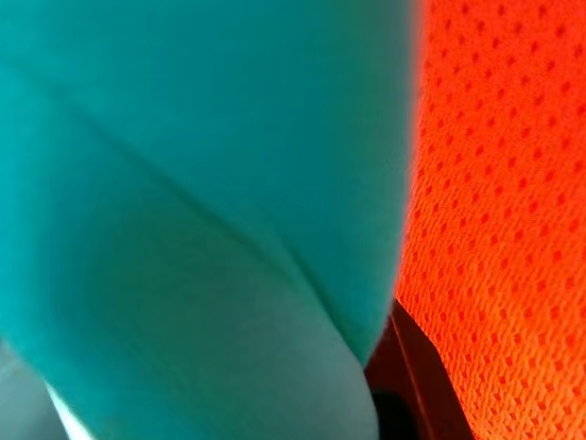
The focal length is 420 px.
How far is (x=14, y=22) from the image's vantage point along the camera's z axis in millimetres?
60

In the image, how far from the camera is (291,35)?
0.188 feet

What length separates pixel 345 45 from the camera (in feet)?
0.202

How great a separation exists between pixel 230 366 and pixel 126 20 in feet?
0.154

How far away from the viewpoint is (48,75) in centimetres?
5.9

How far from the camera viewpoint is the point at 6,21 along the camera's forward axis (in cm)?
6.1

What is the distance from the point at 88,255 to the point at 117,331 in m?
0.011

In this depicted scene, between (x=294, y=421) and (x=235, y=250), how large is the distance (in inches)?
0.87

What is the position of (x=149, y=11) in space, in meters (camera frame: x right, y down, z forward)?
(-0.019, -0.028, 0.055)

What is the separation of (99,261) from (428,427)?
49mm

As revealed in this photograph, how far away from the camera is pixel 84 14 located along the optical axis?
5.6 cm

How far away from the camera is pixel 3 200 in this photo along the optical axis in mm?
60

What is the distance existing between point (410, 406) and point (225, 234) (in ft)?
0.113

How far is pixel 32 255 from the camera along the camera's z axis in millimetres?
58

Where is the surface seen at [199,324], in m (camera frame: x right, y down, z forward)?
(-0.011, 0.012, 0.049)

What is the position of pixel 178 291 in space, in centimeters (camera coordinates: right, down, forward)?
(-1.4, 0.9, 5.0)

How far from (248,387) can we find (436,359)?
0.105 feet

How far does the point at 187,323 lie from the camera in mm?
49
